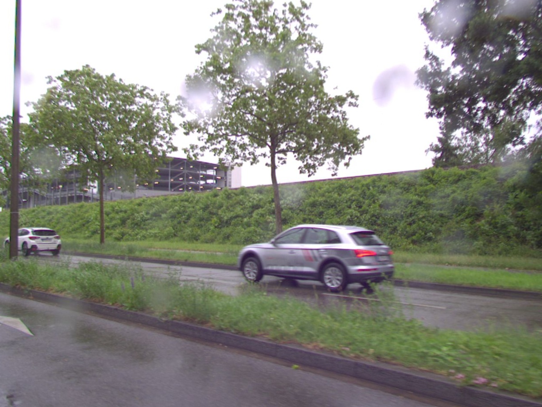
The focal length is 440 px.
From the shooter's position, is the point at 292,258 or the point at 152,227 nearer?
the point at 292,258

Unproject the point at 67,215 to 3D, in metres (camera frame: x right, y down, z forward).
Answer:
(-31.55, 1.80, 69.24)

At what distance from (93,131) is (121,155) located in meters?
5.75

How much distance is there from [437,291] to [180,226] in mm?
36624

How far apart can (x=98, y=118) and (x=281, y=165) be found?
12342mm

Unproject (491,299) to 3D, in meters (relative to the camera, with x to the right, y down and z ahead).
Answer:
(5.40, 2.28, 10.74)

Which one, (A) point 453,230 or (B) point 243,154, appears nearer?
(B) point 243,154

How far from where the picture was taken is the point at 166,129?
2797 centimetres

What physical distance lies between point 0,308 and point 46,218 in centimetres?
7057

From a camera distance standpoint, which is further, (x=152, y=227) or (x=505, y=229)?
(x=152, y=227)

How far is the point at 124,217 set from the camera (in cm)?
5360

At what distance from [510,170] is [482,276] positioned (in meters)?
20.1

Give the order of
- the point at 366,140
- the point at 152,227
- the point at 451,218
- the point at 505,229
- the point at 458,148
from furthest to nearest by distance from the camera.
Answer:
the point at 458,148 > the point at 152,227 > the point at 451,218 > the point at 505,229 > the point at 366,140

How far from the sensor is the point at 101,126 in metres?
26.7

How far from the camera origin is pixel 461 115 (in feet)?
68.8

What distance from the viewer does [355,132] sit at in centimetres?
1779

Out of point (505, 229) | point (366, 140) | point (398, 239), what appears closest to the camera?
point (398, 239)

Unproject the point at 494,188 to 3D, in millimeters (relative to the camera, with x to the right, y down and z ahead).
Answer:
(14042, -946, 27694)

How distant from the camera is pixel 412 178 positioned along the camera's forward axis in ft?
111

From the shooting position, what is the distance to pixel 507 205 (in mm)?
25408

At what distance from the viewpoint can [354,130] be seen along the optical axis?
17813mm

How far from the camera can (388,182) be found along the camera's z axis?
3407cm

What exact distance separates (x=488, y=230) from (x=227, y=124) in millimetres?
14855
